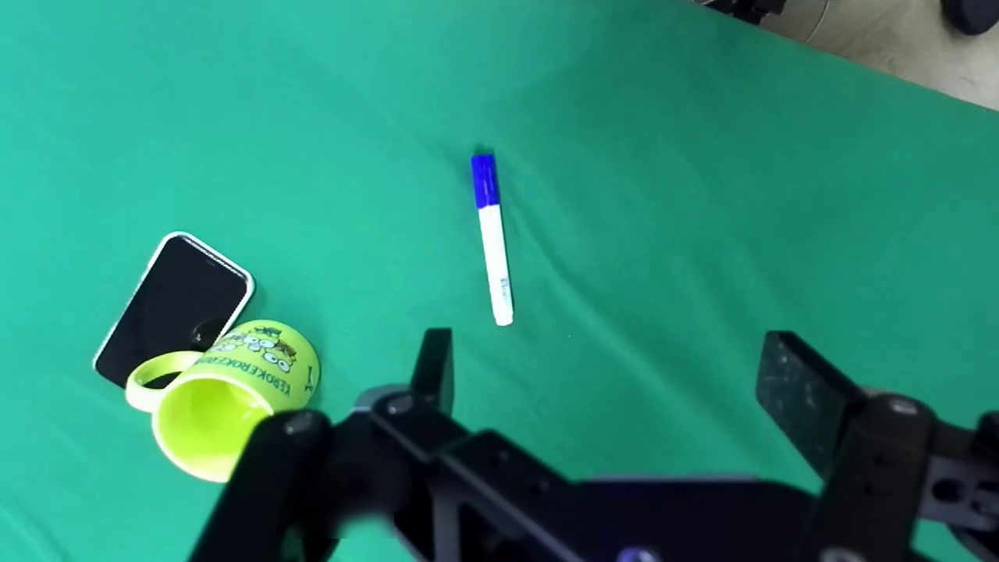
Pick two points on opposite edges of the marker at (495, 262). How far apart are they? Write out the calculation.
Physical size ≈ 13.4 cm
Opposite edges: (482, 155), (503, 326)
Size in the image = √((503 − 482)² + (326 − 155)²) = 172 px
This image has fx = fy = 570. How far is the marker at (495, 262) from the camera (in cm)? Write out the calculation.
Distance from the camera = focal length × physical size ÷ size in the image = 570 × 13.4 ÷ 172 = 44.4 cm
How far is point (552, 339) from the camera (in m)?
0.47
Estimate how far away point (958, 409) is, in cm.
48.8
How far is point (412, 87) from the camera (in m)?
0.41
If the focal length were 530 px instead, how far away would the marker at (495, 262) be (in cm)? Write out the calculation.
Distance from the camera = focal length × physical size ÷ size in the image = 530 × 13.4 ÷ 172 = 41.3 cm
